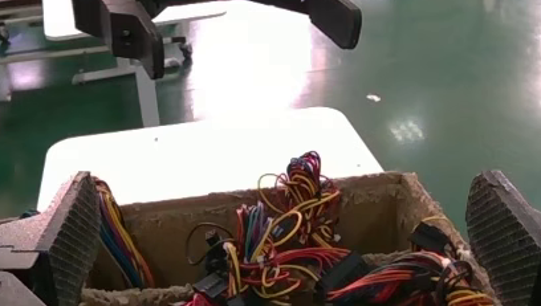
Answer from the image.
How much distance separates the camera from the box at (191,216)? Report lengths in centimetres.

Roughly 48.6 cm.

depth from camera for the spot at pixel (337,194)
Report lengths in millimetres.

About 477 mm from the camera.

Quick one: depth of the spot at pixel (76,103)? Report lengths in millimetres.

2637 mm from the camera.

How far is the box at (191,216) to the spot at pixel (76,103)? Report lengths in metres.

Roughly 2.323 m in a straight line.

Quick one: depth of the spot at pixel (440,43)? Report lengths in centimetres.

About 312.6 cm from the camera.

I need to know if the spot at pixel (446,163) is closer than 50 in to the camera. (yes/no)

no

